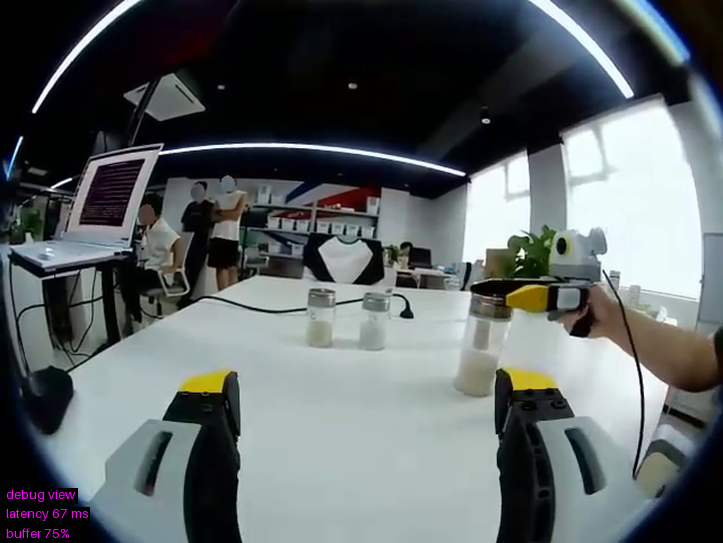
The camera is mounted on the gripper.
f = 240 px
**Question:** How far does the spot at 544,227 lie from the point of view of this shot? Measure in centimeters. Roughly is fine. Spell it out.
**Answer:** Eighty-two centimetres.

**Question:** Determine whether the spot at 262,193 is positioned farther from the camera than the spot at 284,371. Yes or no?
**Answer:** Yes.

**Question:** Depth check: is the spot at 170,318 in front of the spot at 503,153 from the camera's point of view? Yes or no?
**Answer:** Yes.

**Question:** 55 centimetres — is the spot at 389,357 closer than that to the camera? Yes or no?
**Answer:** Yes.

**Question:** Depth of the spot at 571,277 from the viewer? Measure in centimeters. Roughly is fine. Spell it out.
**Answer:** Twenty-two centimetres.

